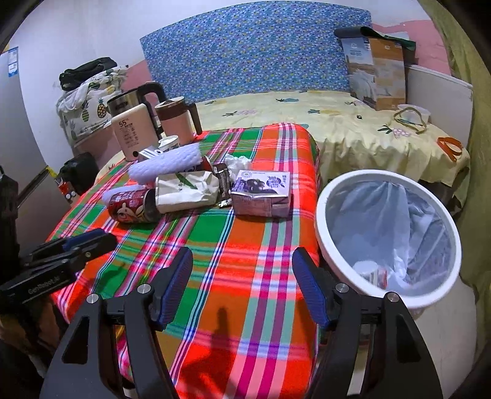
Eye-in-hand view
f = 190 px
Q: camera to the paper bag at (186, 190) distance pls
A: ~258 mm
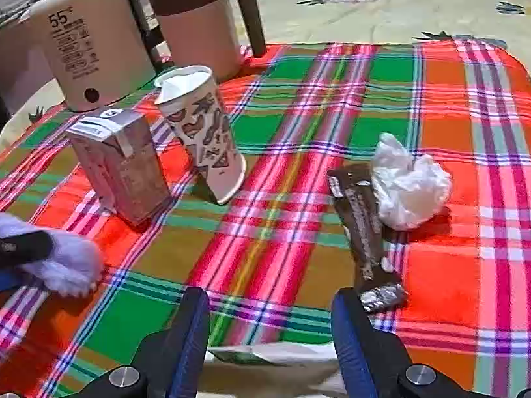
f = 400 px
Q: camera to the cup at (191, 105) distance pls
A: ~238 mm
